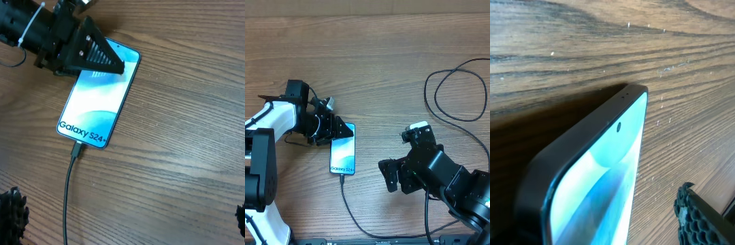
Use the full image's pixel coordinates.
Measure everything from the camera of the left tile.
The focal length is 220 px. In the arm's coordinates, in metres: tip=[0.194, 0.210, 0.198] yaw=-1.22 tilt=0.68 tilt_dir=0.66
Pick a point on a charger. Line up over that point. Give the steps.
Charger: at (66, 197)
Going straight down, the gripper lands at: (175, 180)
Error right in the picture ≈ -0.160 m
Error up in the picture ≈ -0.028 m
Picture right, in the arm's axes = (cos(yaw), sin(yaw)) = (cos(-1.22), sin(-1.22)) = (0.344, -0.939)
Picture up, in the arm's axes = (-sin(yaw), cos(yaw)) = (0.939, 0.344)
Move = error right × picture right + error up × picture up = -0.160 × (0.344, -0.939) + (-0.028) × (0.939, 0.344) = (-0.081, 0.141) m
New position = tip + move = (0.194, 0.210) + (-0.081, 0.141) = (0.113, 0.351) m
Length of the move = √((-0.081)² + 0.141²) = 0.163 m
Already lined up (within 0.02 m)? 0.163 ≥ 0.02, so no
